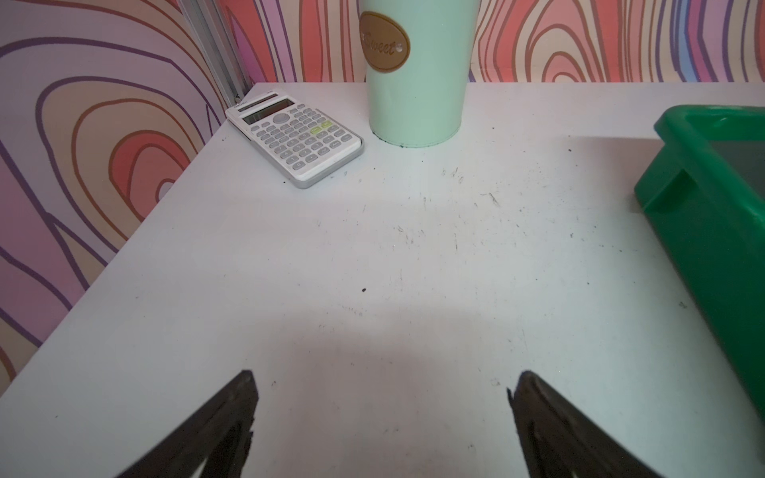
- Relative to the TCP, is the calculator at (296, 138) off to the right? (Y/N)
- N.
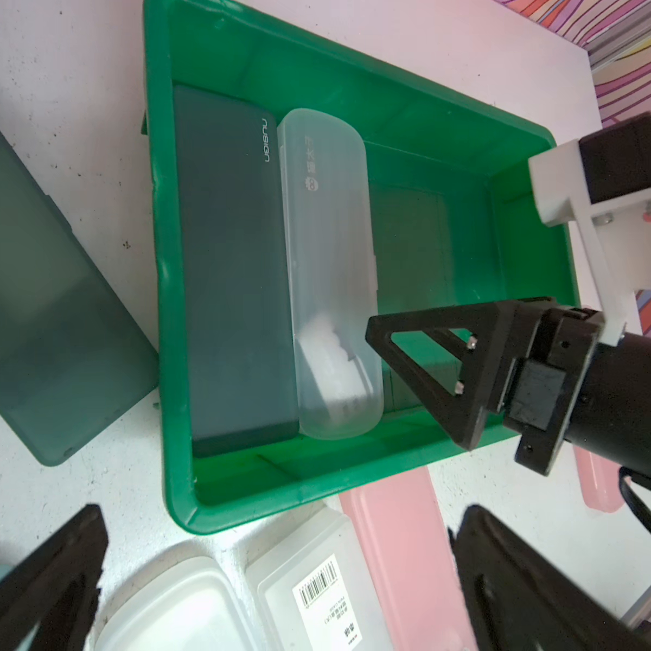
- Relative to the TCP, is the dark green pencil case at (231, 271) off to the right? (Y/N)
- N.
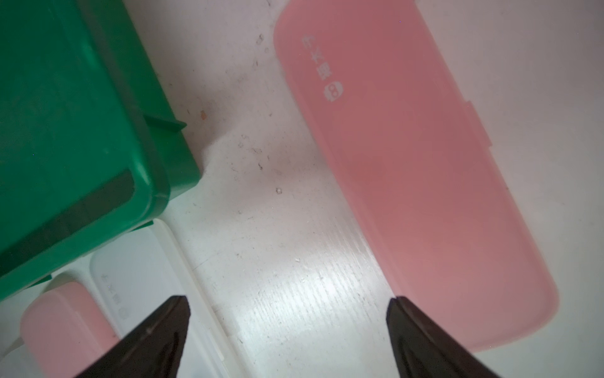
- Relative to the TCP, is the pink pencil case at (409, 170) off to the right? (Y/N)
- Y.
